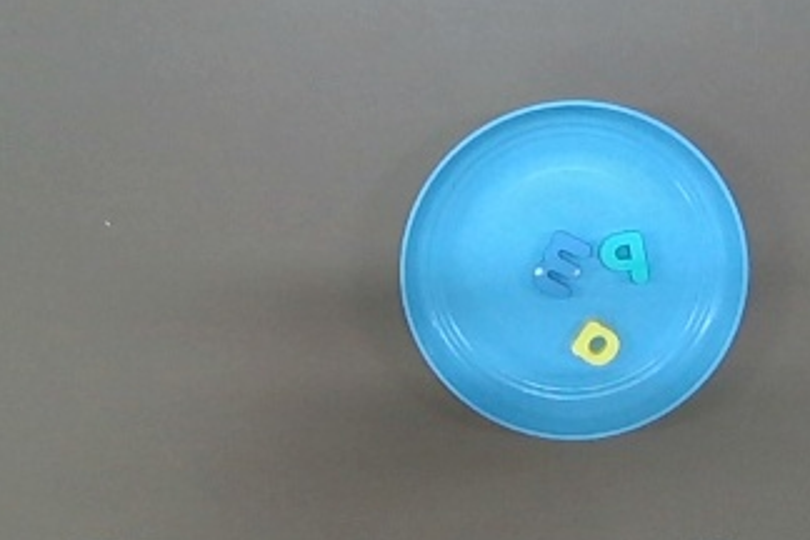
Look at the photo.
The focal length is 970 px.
<question>need width of the blue plate at pixel (573, 266)
Use a full sentence.</question>
<answer>The physical width of the blue plate at pixel (573, 266) comes out to 19.6 centimeters.</answer>
<question>Need depth of the blue plate at pixel (573, 266) from the camera. Use a full sentence.</question>
<answer>The camera sees the blue plate at pixel (573, 266) at a depth of 56.8 centimeters.</answer>
